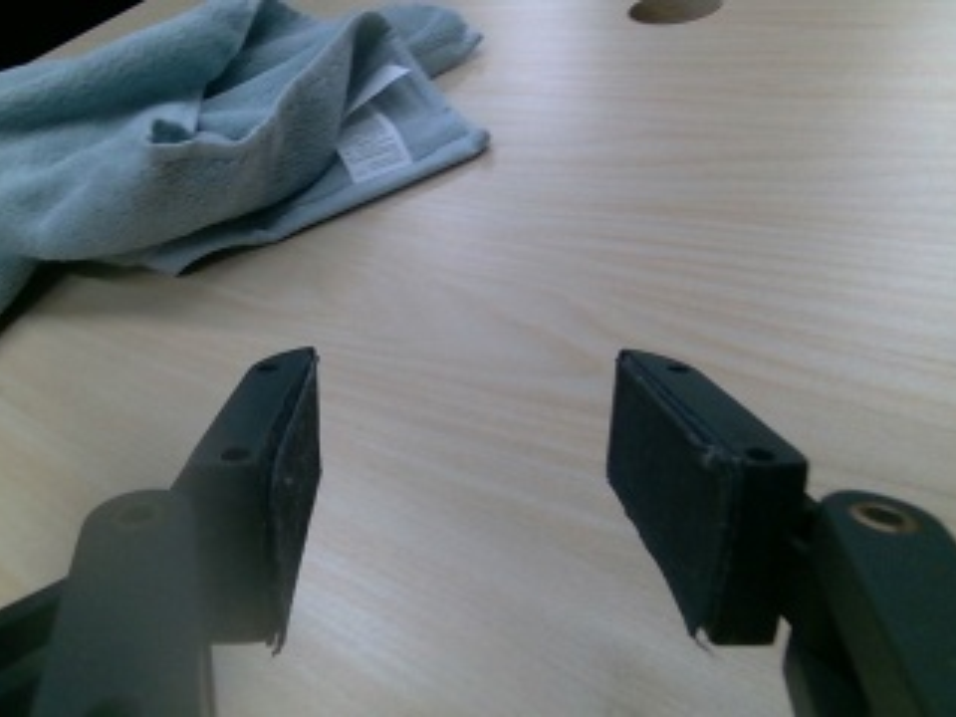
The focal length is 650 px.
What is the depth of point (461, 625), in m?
0.149
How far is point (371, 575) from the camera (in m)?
0.163
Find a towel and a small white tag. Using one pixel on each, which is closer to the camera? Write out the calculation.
Towel: pixel (159, 150), depth ≈ 24.1 cm
Small white tag: pixel (371, 144), depth ≈ 30.4 cm
Depths: 24.1 < 30.4
Answer: towel
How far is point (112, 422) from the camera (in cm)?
22.6
